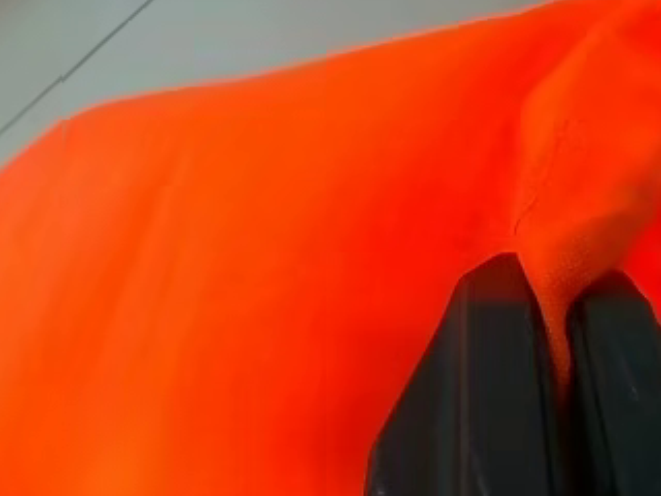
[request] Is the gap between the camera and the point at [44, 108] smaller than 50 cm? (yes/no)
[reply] yes
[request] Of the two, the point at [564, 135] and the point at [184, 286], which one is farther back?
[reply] point at [184, 286]
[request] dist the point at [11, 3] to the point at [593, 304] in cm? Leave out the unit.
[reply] 32.7
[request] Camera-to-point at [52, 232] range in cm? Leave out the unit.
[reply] 19.4
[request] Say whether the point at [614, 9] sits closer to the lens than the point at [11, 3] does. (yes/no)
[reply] yes
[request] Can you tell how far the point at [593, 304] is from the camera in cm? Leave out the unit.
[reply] 7.5
